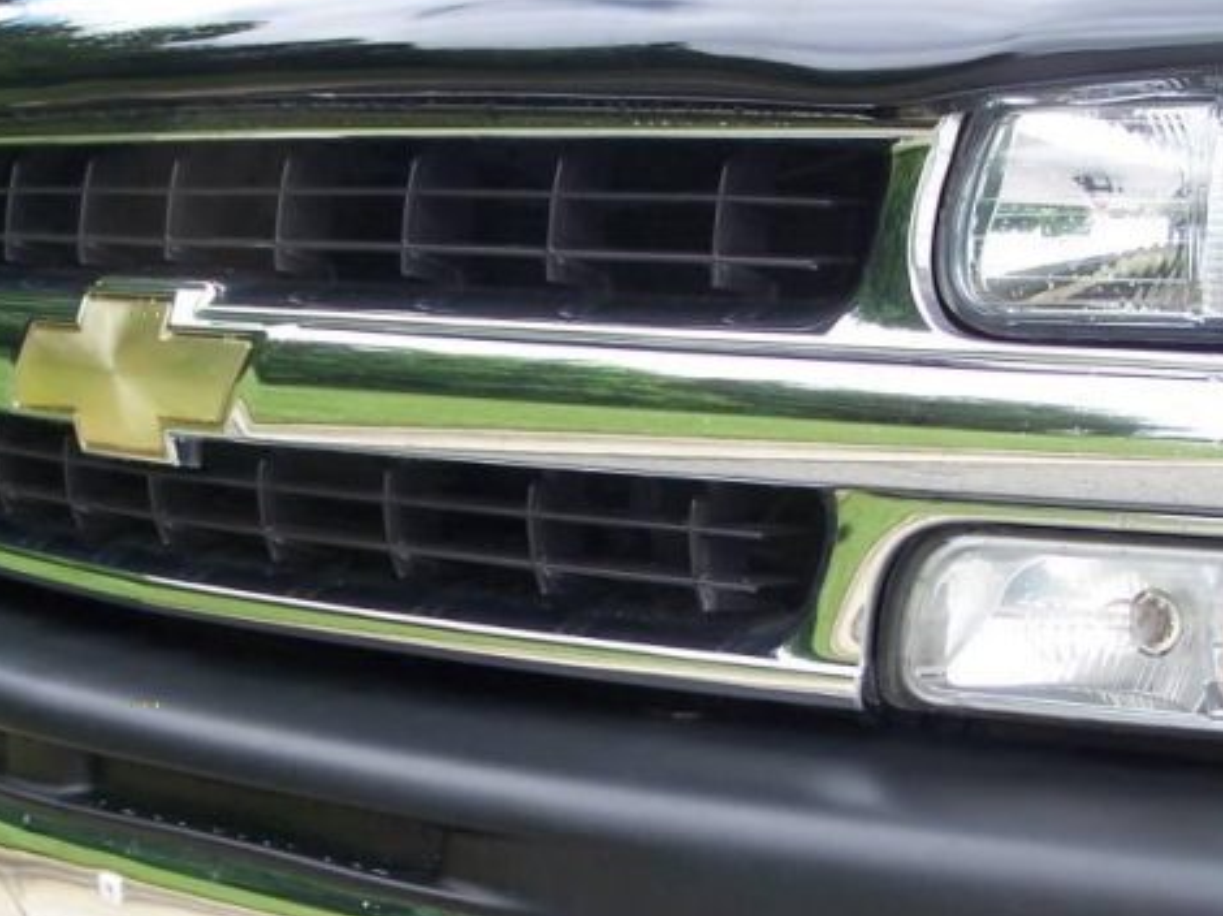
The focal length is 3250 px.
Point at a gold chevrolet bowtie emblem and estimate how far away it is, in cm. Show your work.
Position in the image: (131, 370)
Opposite edges: (16, 373), (243, 368)
Span in pixels = √((243 - 16)² + (373 - 368)²) = 227 px
True span ≈ 17.8 cm
Distance = focal length · true span / span in pixels = 3250 · 17.8 / 227 = 254.8 cm
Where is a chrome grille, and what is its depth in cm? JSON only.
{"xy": [412, 222], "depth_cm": 245.6}
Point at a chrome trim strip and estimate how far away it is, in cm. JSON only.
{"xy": [362, 126], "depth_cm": 244.3}
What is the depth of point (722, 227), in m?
2.294
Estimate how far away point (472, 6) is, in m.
2.383
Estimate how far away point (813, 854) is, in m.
2.126
